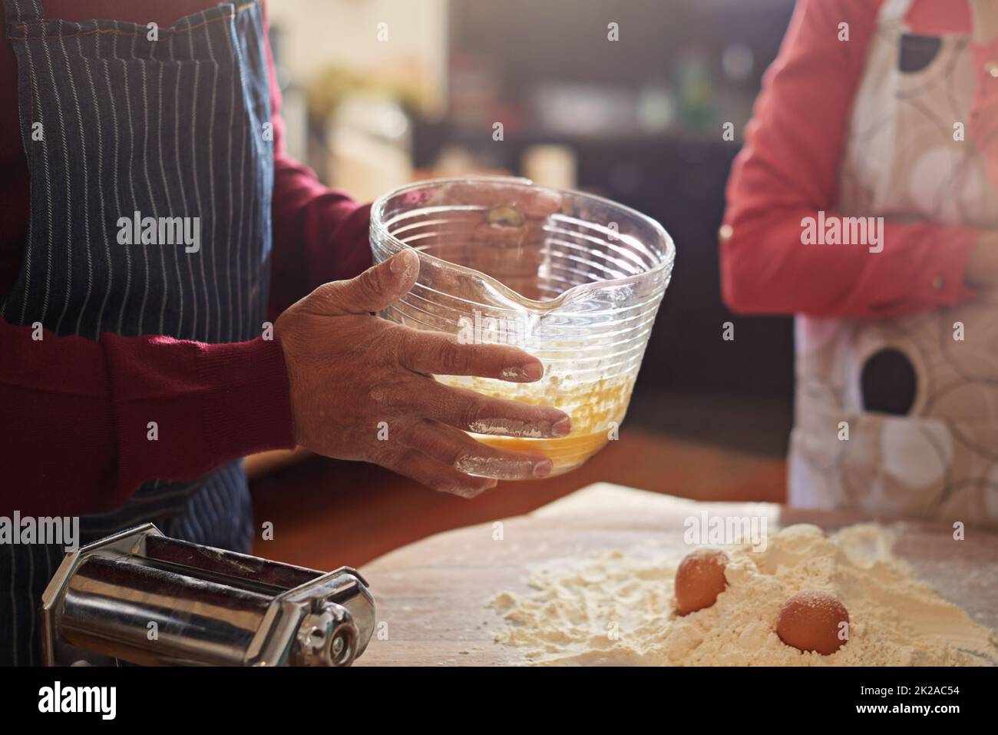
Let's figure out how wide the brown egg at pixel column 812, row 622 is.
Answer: About 41 millimeters
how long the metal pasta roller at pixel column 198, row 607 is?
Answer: About 181 millimeters
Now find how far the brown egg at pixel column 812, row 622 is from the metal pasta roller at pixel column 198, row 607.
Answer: About 466 millimeters
